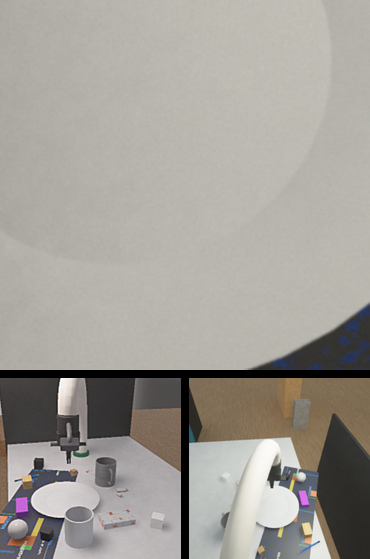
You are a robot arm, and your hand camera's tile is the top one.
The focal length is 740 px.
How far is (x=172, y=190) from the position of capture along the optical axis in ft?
0.903

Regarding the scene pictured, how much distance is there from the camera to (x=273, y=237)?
0.939ft

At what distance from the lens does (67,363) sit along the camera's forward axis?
294 millimetres

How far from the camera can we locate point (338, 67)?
0.853ft

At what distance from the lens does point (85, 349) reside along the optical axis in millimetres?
294
